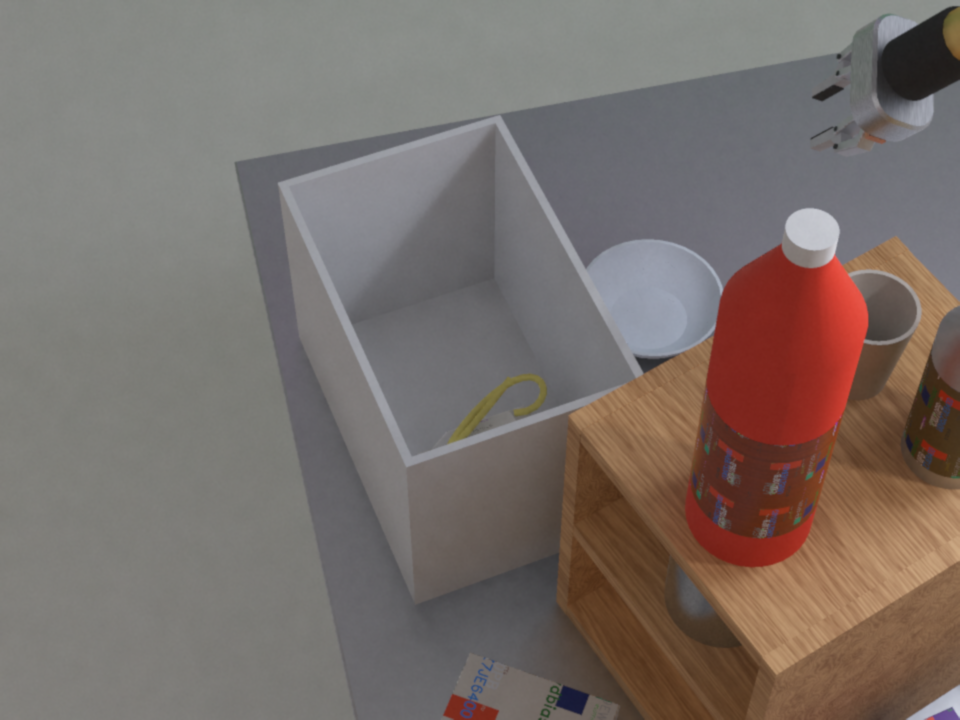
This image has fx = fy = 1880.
> Let me know whether the bowl near (x=657, y=295) is farther from the camera than 300 centimeters. Return JSON.
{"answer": false}
> Which one is closer up, point (x=943, y=675) or the bottle near (x=775, y=396)? Return JSON.
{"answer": "bottle near (x=775, y=396)"}
> Could you check if point (x=544, y=311) is closer to the camera than 400 centimeters? Return JSON.
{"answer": true}
